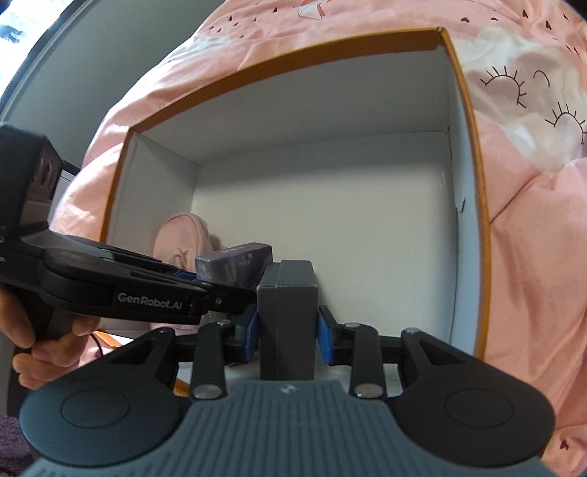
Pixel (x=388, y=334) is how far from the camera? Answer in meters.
0.199 meters

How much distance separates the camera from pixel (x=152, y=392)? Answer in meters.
0.052 meters

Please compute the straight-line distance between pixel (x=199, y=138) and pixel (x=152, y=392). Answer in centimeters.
26.7 centimeters

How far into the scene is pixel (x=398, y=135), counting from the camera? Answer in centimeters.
21.8 centimeters

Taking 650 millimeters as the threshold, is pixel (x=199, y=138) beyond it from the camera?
No

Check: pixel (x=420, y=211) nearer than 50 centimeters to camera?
Yes

